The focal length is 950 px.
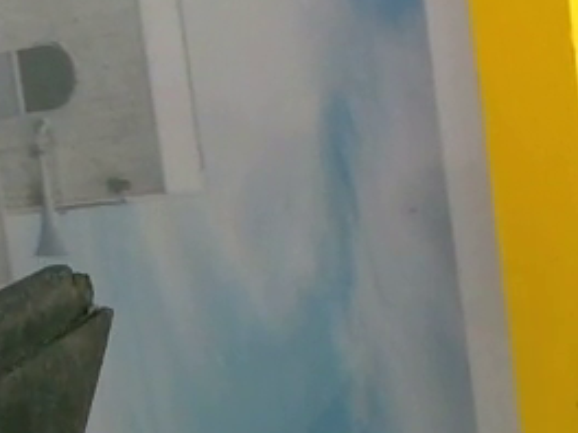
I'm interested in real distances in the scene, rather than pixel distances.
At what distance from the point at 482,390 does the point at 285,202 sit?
5.9cm

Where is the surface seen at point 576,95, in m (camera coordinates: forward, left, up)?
(0.151, -0.048, 0.020)

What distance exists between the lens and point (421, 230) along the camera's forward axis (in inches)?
7.52

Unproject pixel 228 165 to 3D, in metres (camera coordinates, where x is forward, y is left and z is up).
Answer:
(0.216, 0.013, 0.012)

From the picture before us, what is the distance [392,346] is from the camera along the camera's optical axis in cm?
19.8

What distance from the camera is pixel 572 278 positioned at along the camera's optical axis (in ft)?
0.51

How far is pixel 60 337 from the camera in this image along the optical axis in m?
0.14

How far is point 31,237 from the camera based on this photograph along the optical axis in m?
0.25

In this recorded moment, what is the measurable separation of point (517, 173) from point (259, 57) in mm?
72

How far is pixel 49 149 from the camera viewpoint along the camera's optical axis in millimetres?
244

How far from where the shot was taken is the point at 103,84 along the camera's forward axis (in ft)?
0.76

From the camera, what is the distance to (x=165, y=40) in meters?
0.22

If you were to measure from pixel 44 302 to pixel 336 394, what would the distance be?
0.09 m

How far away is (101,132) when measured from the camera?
0.769 feet

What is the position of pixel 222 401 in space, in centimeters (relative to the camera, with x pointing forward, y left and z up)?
(22.5, 1.5, -4.3)

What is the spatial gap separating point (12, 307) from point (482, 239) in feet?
0.30

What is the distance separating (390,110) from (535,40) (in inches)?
1.68
